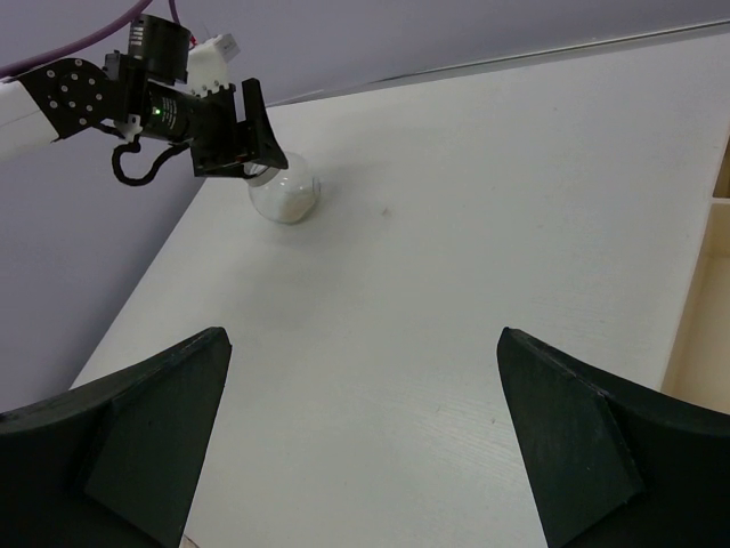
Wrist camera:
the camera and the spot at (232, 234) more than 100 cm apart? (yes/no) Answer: no
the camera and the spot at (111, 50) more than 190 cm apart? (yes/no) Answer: no
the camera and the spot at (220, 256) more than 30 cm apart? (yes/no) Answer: yes
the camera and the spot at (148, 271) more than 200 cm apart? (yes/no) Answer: no
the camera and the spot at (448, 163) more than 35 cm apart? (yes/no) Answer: yes
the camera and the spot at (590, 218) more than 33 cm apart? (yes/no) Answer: yes
